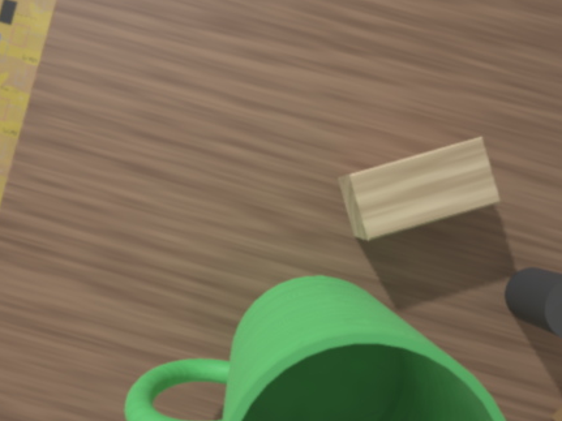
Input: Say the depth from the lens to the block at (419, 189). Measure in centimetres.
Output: 21.9 cm.
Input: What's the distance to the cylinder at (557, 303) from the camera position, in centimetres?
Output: 22.0 cm.
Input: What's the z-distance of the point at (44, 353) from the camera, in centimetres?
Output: 23.9 cm.
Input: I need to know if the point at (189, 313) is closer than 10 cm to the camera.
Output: No.
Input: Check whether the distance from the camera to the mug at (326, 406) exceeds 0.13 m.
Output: Yes.
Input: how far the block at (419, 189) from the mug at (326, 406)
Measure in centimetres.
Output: 11.5 cm.
